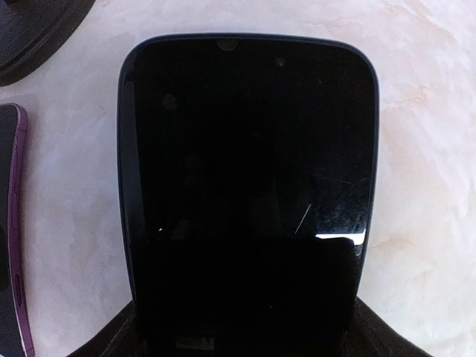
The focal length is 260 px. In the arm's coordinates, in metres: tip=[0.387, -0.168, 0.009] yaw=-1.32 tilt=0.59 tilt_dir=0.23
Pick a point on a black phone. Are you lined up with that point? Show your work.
Black phone: pixel (249, 164)
Where the gripper would land: (241, 309)
Offset right in the picture ~ 0.003 m
Offset up in the picture ~ 0.051 m
Picture right, in the arm's axes = (cos(yaw), sin(yaw)) = (cos(-1.32), sin(-1.32)) = (0.248, -0.969)
Picture up, in the arm's axes = (-sin(yaw), cos(yaw)) = (0.969, 0.248)
Move = offset right * picture right + offset up * picture up = 0.003 * (0.248, -0.969) + 0.051 * (0.969, 0.248) = (0.050, 0.010) m
New position = tip + move = (0.387, -0.168) + (0.050, 0.010) = (0.437, -0.158) m
Length of the move = sqrt(0.050**2 + 0.010**2) = 0.051 m
Lined up (within 0.02 m)? 0.051 >= 0.02, so no
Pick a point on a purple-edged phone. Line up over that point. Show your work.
Purple-edged phone: pixel (11, 224)
Where the gripper would land: (241, 309)
Offset right in the picture ~ -0.112 m
Offset up in the picture ~ 0.031 m
Picture right, in the arm's axes = (cos(yaw), sin(yaw)) = (cos(-1.32), sin(-1.32)) = (0.248, -0.969)
Picture up, in the arm's axes = (-sin(yaw), cos(yaw)) = (0.969, 0.248)
Move = offset right * picture right + offset up * picture up = -0.112 * (0.248, -0.969) + 0.031 * (0.969, 0.248) = (0.002, 0.116) m
New position = tip + move = (0.387, -0.168) + (0.002, 0.116) = (0.389, -0.052) m
Length of the move = sqrt(0.002**2 + 0.116**2) = 0.116 m
Already lined up (within 0.02 m)? 0.116 >= 0.02, so no
